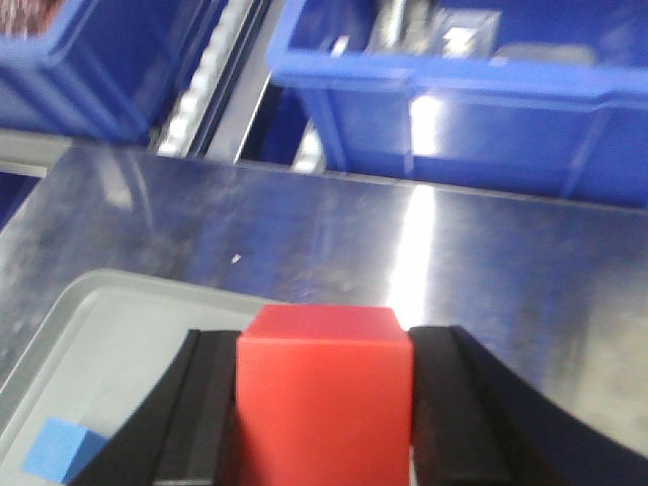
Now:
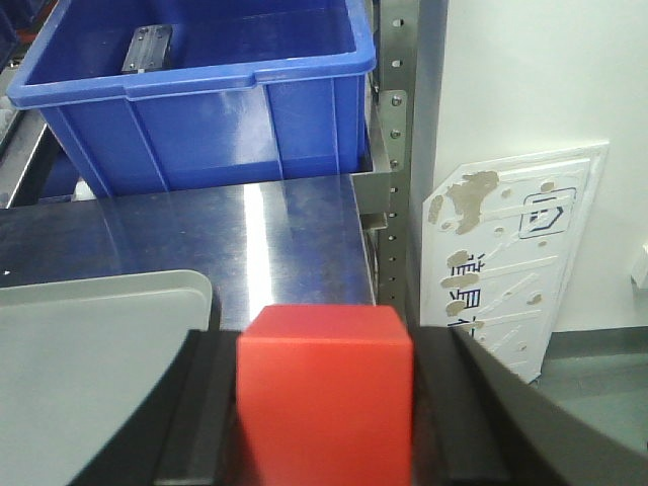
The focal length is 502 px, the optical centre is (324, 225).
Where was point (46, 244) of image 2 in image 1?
[278, 227]
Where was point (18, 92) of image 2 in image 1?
[279, 62]
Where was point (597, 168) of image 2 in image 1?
out of view
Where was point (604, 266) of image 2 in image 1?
out of view
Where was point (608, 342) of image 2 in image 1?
out of view
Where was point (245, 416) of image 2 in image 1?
moved
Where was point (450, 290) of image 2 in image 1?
out of view
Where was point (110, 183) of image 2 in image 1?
[349, 158]
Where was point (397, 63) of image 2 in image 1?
out of view
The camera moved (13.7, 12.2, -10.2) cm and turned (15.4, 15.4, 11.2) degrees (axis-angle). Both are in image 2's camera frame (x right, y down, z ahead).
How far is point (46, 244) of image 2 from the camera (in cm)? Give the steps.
Match in image 1: (278, 227)
Lens distortion: small
Corrected for the turn = (278, 227) rotated by (-15.4, -15.4, -11.2) degrees = (146, 394)
Shift in y = 394 - 244 = 150 px
Pixels from centre = 394 - 225 = 169 px
Depth = (focal length * move down - pixels from centre * move ahead) / shift = (502 * 12.2 - 169 * (-10.2)) / 150 = (6124.4 - (-1723.8)) / 150 = 7848.2 / 150 = 52.3 cm
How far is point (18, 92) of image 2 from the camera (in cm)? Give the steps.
Match in image 1: (279, 62)
Lens distortion: small
Corrected for the turn = (279, 62) rotated by (-15.4, -15.4, -11.2) degrees = (123, 222)
Shift in y = 222 - 92 = 130 px
Pixels from centre = 222 - 225 = -3 px
Depth = (focal length * move down - pixels from centre * move ahead) / shift = (502 * 12.2 - (-3) * (-10.2)) / 130 = (6124.4 - 30.6) / 130 = 6093.8 / 130 = 46.9 cm
